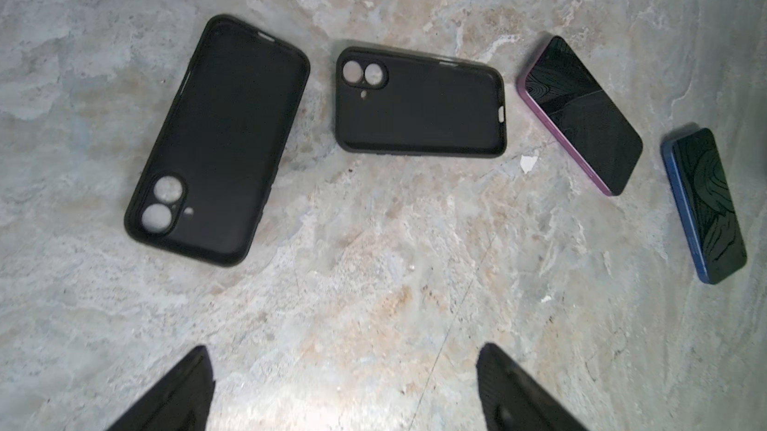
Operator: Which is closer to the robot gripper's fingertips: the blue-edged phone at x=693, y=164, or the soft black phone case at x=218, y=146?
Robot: The soft black phone case
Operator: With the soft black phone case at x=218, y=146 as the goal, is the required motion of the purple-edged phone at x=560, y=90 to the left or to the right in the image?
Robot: Left
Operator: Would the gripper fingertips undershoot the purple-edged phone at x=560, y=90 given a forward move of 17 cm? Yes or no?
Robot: Yes
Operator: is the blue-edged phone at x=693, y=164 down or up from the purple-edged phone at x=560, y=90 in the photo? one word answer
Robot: Down
